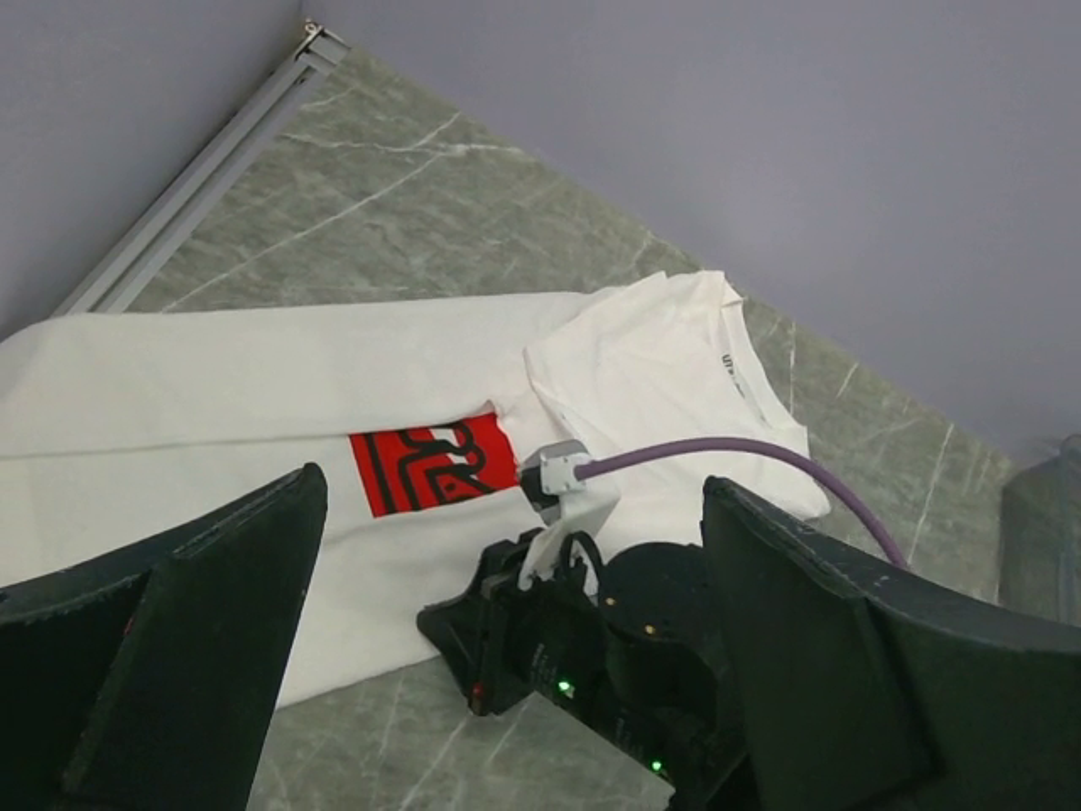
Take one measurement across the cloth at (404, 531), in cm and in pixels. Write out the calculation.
Actual size ≈ 27.4 cm
Edge pixels: (389, 303), (414, 660)
Size in the image = √((414 - 389)² + (660 - 303)²) = 358 px
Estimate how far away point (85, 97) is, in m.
0.395
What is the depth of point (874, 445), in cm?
70.9
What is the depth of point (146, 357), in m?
0.451
